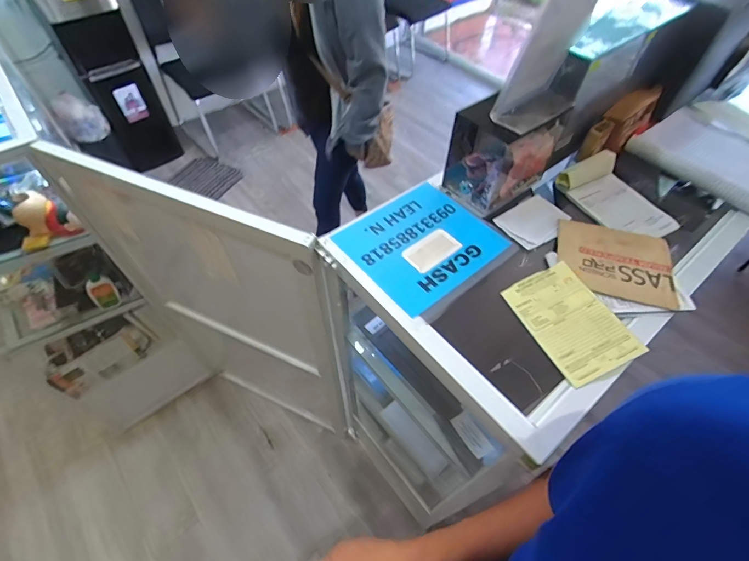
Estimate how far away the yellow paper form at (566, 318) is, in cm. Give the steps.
Edges: (534, 273), (612, 371)
Actual span ≈ 16.3 cm
Apparent span = √((612 − 534)² + (371 − 273)²) = 125 px
Focal length ≈ 380 px
Depth = focal length × actual span / apparent span = 380 × 16.3 / 125 = 49.6 cm
